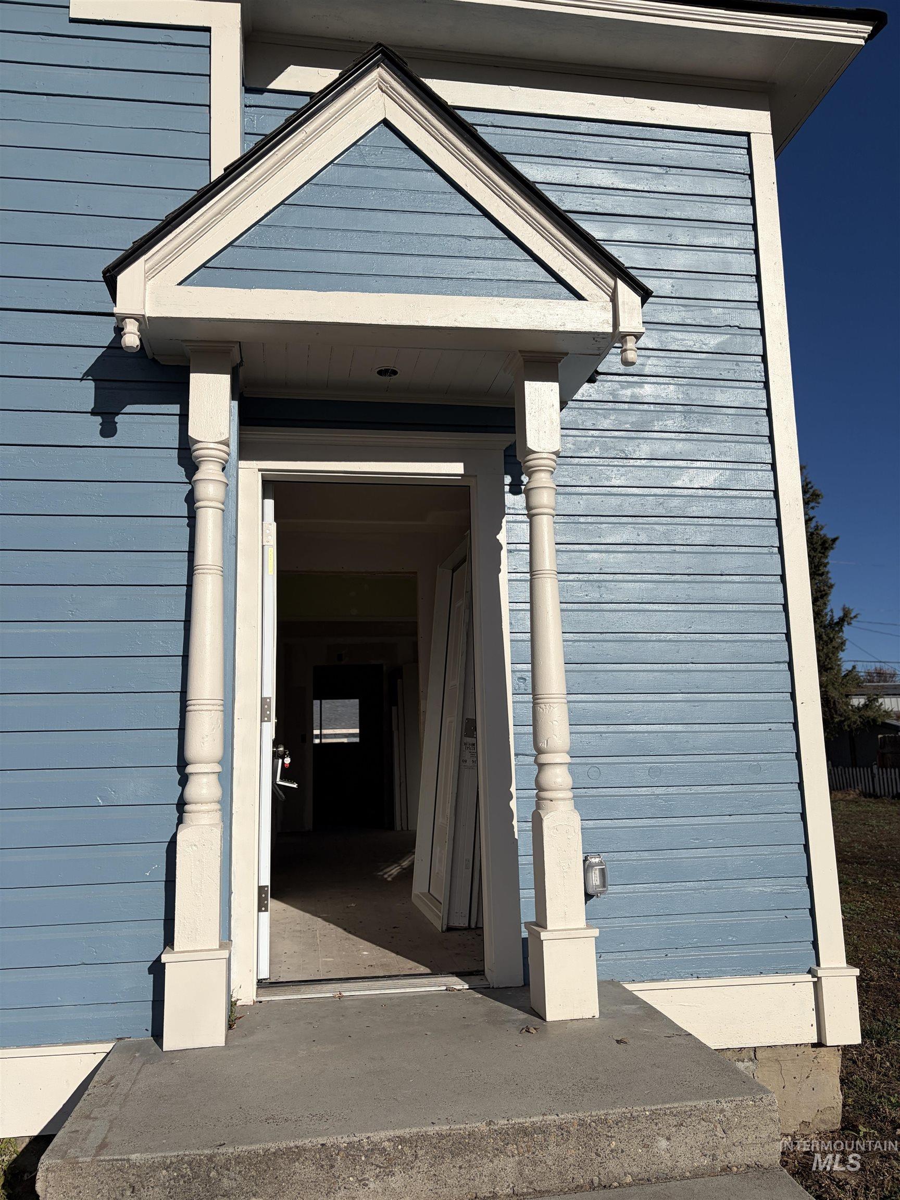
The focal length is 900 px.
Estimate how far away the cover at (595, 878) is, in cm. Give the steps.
Edge pixels: (594, 853), (596, 897)
Real span ≈ 17.8 cm
Span in the image = √((596 - 594)² + (897 - 853)²) = 44 px
Depth = focal length · real span / span in the image = 900 · 17.8 / 44 = 364.1 cm
